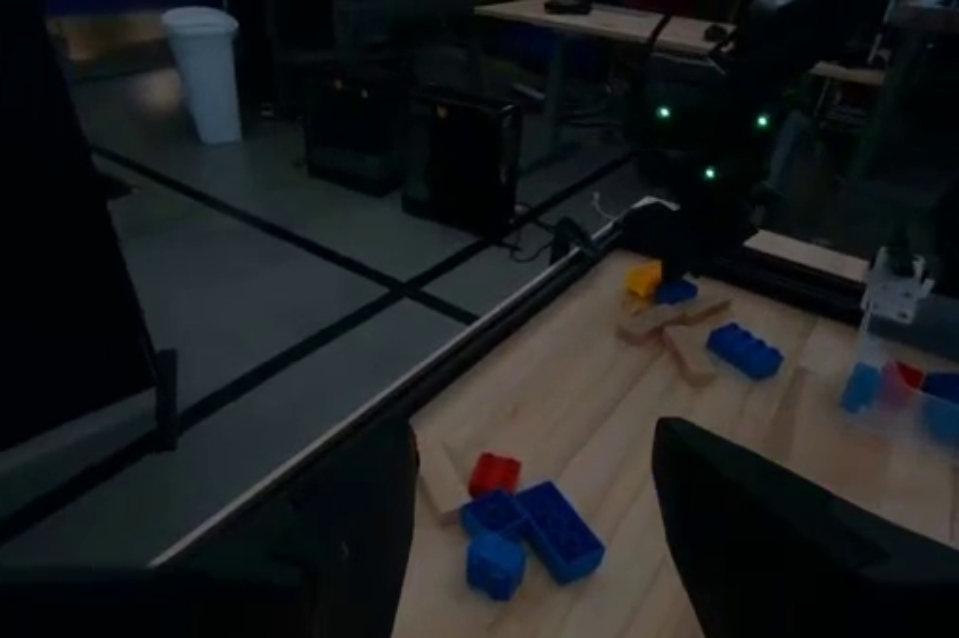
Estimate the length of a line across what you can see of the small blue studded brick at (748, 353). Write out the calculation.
True size ≈ 7.0 cm
Edge pixels: (712, 331), (776, 371)
Apparent size = √((776 - 712)² + (371 - 331)²) = 75 px
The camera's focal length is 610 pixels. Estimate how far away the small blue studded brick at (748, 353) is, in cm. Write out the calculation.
Depth = focal length · true size / apparent size = 610 · 7.0 / 75 = 56.9 cm
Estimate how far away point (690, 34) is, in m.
2.426
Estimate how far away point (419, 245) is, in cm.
255.1
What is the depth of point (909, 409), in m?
0.527
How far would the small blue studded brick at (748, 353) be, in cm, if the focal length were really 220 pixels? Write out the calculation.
Depth = focal length · true size / apparent size = 220 · 7.0 / 75 = 20.5 cm
